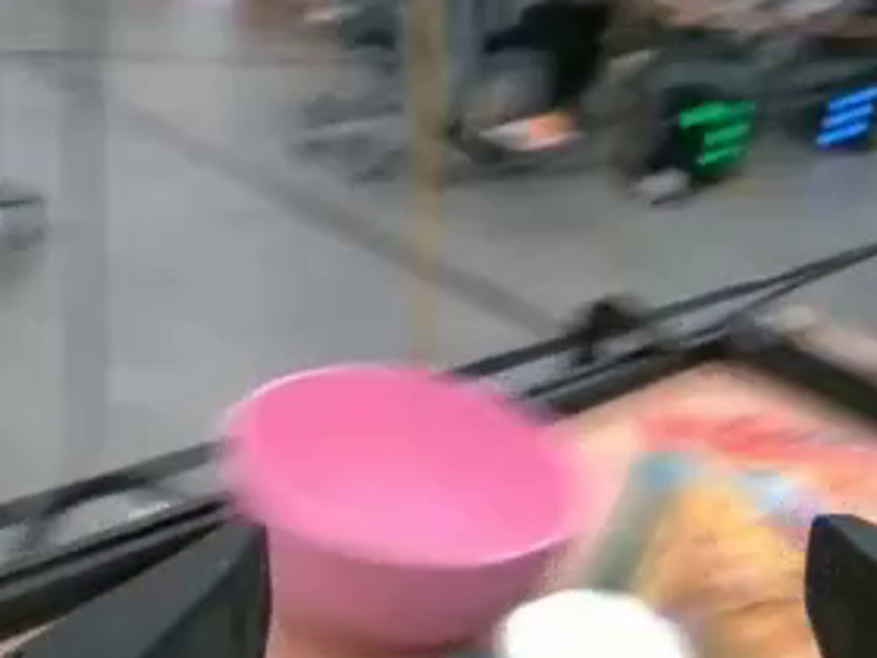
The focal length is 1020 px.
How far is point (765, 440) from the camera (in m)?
0.447
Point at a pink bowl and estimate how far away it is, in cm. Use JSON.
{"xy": [402, 496], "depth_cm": 48.0}
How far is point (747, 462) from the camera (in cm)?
42.7
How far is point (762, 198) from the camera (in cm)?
536.5
